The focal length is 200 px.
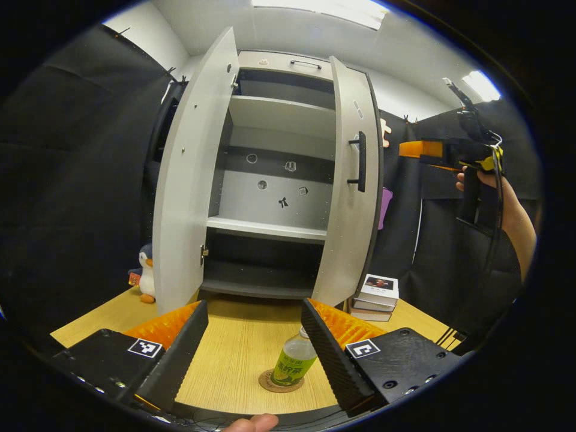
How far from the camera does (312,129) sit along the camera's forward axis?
2.228 feet

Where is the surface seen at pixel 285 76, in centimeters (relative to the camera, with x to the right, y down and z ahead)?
(1.9, -55.3, 50.4)

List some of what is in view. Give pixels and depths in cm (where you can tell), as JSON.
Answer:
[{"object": "penguin toy", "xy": [147, 277], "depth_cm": 43.9}, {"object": "table", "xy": [233, 342], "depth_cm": 36.0}, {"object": "cabinet shelves", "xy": [270, 228], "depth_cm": 50.8}, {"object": "round coaster", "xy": [268, 381]}, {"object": "small bottle", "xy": [295, 363]}]

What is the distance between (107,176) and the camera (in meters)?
0.53

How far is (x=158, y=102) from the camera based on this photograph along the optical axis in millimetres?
760

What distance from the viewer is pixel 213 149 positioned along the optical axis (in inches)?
15.65

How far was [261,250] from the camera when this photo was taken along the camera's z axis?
28.45 inches

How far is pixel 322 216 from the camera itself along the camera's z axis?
30.66 inches

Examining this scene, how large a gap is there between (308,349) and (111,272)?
0.92m

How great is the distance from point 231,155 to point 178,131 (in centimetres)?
52.0

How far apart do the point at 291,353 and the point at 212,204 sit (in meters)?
0.51

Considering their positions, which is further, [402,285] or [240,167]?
[402,285]

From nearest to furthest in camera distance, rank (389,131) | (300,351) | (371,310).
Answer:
(300,351)
(371,310)
(389,131)

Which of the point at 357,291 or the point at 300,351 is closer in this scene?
the point at 300,351

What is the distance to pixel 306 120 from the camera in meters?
0.61

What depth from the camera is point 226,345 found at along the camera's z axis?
34.1cm

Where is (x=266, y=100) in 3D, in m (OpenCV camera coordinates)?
(-0.051, -0.407, 0.493)

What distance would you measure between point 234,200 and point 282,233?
0.32m
